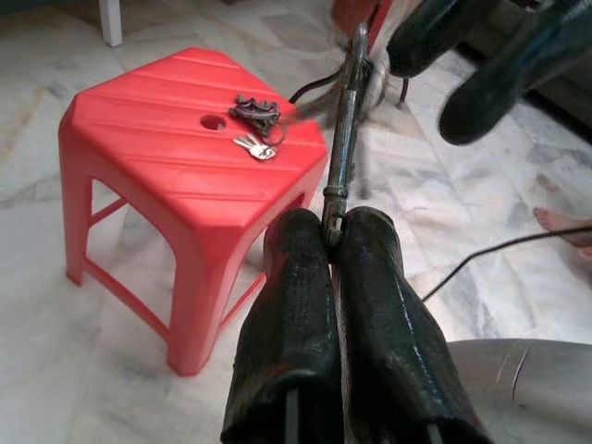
### Say whether the point at (112, 400) is located less than 40 centimeters from the camera that shot this. (Y/N)
N

### Say whether the point at (521, 308) is located less than 60 centimeters from the camera that shot this. (Y/N)
N

### Say whether the point at (462, 308) is located less than 200 centimeters from the camera that shot this. (Y/N)
Y

### Say whether the point at (288, 277) is located less than 3.2 centimeters from the camera that shot this. (Y/N)
N

### Say whether the point at (425, 258) is located less than 90 centimeters from the camera that shot this. (Y/N)
N

### Say whether the point at (532, 39) is located less than 9 centimeters from the camera that shot this. (Y/N)
N

### In this picture, how far from the camera is the point at (271, 141)?
50.9 centimeters

